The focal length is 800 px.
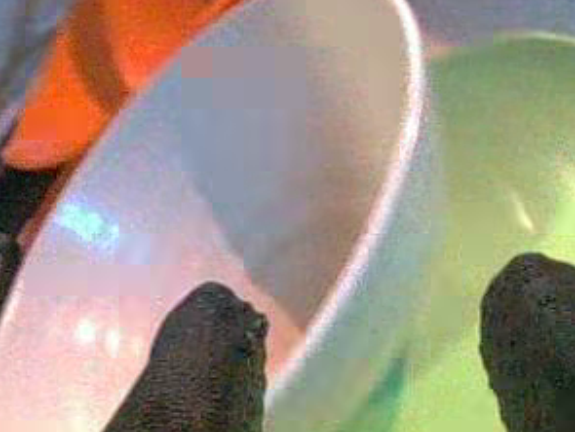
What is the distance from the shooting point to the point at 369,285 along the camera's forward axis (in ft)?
0.47

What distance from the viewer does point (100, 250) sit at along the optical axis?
26.3 cm

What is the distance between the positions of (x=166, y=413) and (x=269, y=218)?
187mm

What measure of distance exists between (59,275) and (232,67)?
88 mm

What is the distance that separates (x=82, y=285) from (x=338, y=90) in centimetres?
10.6

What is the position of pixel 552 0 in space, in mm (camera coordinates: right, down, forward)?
(91, -74, 273)

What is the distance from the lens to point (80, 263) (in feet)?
0.86

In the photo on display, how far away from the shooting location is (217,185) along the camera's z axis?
10.27 inches

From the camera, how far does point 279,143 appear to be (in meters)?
0.25

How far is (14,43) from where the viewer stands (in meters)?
0.51

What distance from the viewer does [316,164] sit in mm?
243

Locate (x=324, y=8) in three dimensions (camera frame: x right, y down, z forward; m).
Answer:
(0.010, -0.054, 0.210)

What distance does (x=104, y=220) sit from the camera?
26.6 centimetres

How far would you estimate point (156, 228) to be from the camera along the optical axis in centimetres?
26.5

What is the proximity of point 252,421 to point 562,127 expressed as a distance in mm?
160

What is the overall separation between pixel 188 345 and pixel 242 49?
17.1 centimetres

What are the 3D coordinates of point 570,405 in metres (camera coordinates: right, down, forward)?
(0.026, 0.018, 0.072)

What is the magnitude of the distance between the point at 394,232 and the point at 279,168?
0.11 metres
